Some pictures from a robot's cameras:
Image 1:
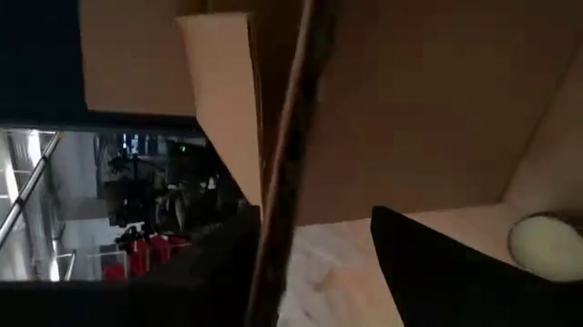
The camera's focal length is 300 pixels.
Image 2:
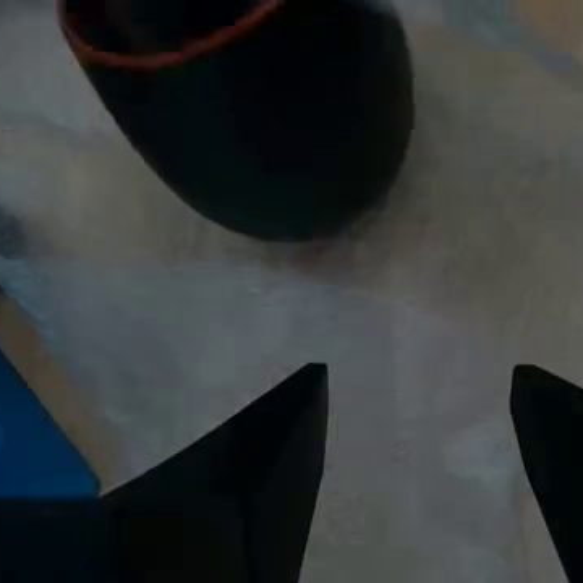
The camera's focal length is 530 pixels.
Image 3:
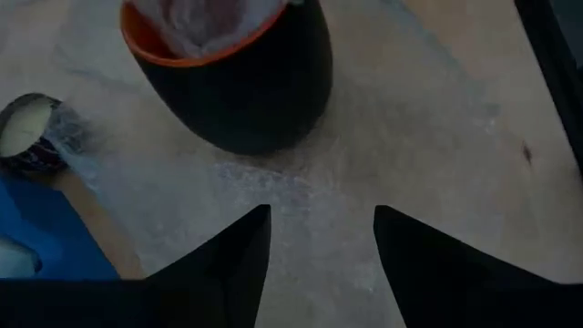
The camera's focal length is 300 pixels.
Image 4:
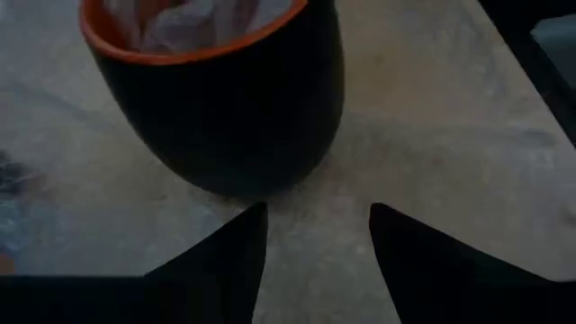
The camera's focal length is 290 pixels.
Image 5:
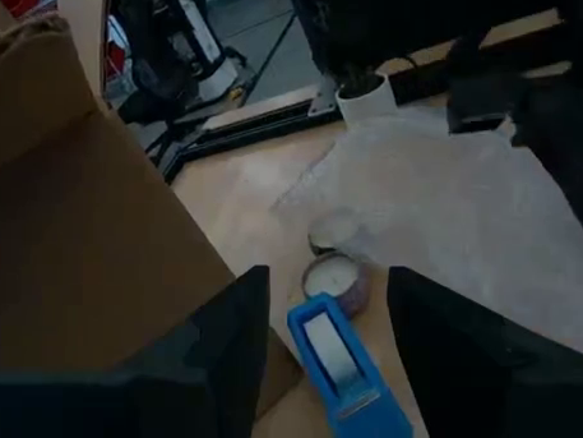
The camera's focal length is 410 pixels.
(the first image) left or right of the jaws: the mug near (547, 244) right
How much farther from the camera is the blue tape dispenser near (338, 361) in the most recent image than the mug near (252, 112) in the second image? 140 millimeters
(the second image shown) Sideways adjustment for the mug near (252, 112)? left: 44 millimeters
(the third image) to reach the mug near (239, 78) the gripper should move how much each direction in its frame left: 37 millimeters, up: 47 millimeters, forward: 54 millimeters
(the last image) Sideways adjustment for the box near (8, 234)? left: 149 millimeters
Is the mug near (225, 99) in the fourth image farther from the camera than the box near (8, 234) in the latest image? no
